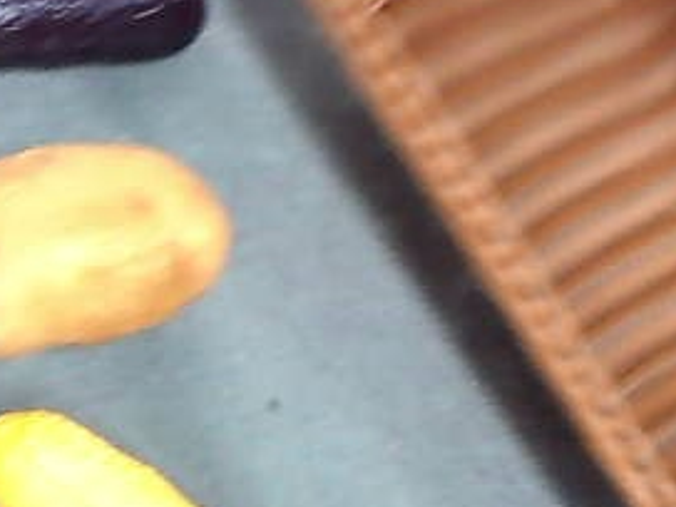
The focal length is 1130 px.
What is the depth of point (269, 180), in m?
0.43
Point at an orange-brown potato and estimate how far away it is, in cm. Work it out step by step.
Position in the image: (68, 244)
Endpoints: (53, 144), (85, 341)
Size in pixels = sqrt((85 - 53)**2 + (341 - 144)**2) = 200 px
Actual size ~ 5.9 cm
Depth = focal length * actual size / size in pixels = 1130 * 5.9 / 200 = 33.3 cm
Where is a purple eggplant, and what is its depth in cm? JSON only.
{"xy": [55, 3], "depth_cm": 38.6}
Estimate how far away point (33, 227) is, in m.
0.32
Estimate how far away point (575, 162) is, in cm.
47.8
